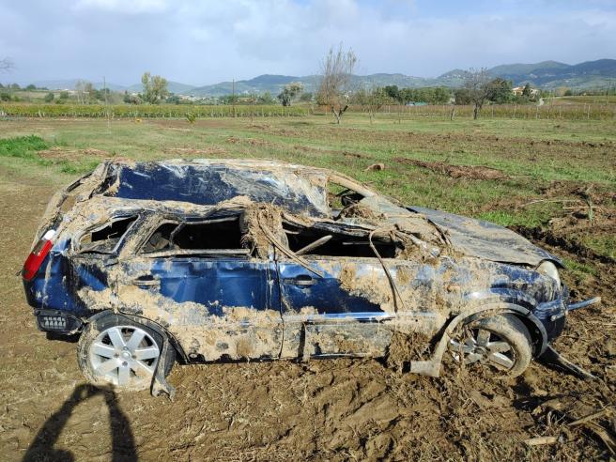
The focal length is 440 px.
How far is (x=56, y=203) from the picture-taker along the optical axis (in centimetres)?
431

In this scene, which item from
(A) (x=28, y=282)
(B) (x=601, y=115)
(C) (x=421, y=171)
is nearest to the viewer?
(A) (x=28, y=282)

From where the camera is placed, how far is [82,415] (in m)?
3.52

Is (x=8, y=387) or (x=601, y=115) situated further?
(x=601, y=115)

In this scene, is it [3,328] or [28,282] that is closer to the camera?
[28,282]

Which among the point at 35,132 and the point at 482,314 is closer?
the point at 482,314

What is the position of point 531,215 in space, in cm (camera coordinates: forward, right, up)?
(941, 482, 33)

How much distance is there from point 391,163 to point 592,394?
43.9ft

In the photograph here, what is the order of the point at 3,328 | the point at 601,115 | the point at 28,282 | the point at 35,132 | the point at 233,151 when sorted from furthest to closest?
the point at 601,115, the point at 35,132, the point at 233,151, the point at 3,328, the point at 28,282

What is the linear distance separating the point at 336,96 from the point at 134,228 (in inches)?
1653

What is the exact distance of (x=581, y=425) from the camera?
3344 mm

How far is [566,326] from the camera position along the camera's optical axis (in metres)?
4.92

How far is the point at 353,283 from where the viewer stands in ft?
11.9

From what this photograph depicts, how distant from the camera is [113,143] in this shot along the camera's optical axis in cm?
2312

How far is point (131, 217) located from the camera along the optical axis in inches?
158

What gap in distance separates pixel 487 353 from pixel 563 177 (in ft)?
38.4

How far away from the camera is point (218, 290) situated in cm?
357

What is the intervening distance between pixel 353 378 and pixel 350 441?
69 cm

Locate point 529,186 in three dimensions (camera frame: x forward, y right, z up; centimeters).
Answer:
(1213, 615, 124)

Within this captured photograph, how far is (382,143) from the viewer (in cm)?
2380

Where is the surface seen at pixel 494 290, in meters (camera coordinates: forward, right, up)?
(3.73, 1.59, -0.51)

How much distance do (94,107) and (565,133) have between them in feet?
179

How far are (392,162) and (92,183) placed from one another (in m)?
13.4
